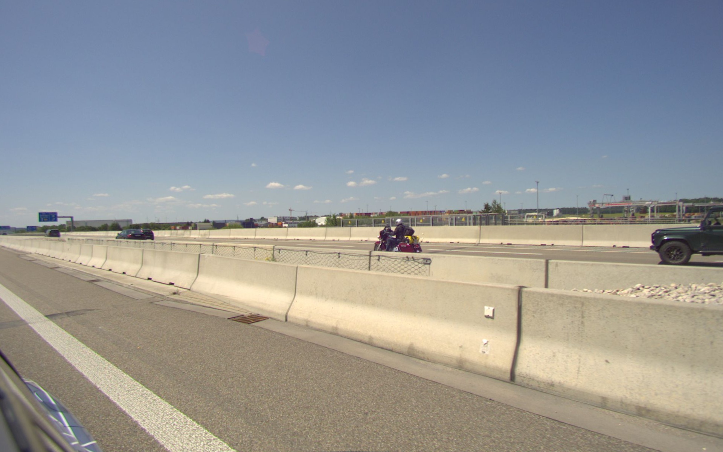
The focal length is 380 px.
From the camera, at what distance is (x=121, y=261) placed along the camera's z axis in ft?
39.1

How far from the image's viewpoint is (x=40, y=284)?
423 inches

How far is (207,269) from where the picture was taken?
8.02 metres

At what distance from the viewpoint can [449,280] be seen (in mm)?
6676

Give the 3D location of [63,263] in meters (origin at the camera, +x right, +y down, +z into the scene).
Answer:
(-13.13, 1.67, 16.88)

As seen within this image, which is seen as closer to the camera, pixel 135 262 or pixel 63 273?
pixel 135 262

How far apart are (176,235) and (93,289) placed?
57.2m

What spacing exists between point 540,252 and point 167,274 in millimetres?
17472

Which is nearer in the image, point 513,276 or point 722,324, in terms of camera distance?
point 722,324

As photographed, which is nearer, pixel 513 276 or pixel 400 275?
pixel 513 276

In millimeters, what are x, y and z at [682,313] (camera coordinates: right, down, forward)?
(2465, 655, 2836)

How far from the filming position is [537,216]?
1740 inches

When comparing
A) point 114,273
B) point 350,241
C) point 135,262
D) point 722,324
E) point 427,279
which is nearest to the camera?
point 722,324

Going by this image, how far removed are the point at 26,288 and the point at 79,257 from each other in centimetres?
624

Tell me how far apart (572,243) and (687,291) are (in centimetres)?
1883

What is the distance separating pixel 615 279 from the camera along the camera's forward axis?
5.05 metres

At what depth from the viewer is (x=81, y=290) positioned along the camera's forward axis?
963cm

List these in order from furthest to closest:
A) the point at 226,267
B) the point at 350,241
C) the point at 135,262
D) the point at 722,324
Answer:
the point at 350,241 > the point at 135,262 > the point at 226,267 > the point at 722,324

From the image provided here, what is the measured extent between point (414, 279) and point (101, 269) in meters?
11.4

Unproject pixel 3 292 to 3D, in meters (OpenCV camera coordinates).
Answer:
(-8.84, 1.65, 9.41)

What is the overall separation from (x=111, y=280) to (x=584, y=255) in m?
18.7

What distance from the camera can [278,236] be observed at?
133 feet

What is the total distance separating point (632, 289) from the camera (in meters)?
4.92
